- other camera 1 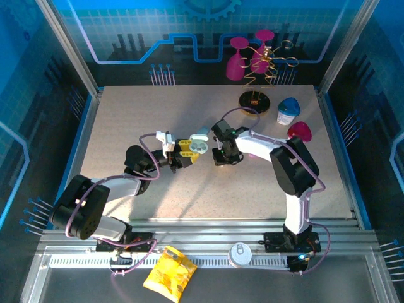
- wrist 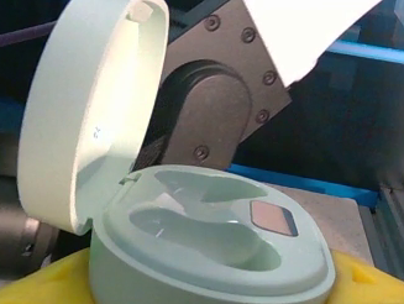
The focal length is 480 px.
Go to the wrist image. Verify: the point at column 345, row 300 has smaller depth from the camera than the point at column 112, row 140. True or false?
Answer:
true
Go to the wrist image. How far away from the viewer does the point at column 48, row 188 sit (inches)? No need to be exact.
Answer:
3
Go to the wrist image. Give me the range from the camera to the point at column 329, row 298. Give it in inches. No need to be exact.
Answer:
3
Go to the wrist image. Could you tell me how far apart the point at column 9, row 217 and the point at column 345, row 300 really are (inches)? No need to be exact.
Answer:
6
